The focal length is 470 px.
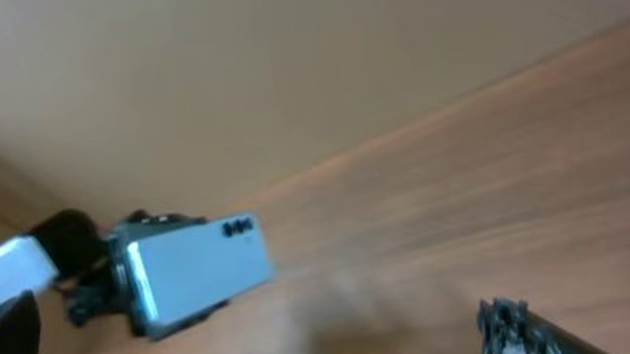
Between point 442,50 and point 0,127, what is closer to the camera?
point 442,50

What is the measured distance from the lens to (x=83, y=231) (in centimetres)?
45.9

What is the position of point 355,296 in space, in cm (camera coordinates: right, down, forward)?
(4.6, 14.1, 56.8)

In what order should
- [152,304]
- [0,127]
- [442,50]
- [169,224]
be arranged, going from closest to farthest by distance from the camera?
[152,304]
[169,224]
[442,50]
[0,127]

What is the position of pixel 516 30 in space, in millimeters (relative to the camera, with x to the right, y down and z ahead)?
(248, -182, 593)

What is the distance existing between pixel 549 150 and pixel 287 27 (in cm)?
35.1

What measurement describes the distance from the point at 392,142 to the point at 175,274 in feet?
1.392

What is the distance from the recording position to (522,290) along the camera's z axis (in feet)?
1.459

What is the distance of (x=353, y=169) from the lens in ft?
2.388

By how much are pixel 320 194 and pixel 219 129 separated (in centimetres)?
21.1

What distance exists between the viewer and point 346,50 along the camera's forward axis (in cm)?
64.3

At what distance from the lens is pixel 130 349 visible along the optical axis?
844mm

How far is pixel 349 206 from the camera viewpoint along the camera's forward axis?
26.75 inches

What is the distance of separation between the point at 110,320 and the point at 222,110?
0.556 m

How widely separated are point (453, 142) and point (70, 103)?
640 millimetres

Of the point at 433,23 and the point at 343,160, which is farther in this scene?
the point at 343,160

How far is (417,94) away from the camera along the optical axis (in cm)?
68.6

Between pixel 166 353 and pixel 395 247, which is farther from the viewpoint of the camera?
pixel 166 353

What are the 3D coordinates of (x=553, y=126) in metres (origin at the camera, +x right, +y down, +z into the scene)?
(0.257, -0.056, 0.530)

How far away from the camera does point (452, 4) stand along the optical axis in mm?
577

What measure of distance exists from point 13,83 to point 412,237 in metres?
0.721

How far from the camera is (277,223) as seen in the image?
2.543 feet

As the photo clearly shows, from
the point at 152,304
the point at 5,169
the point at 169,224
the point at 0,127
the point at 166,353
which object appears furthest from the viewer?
the point at 5,169
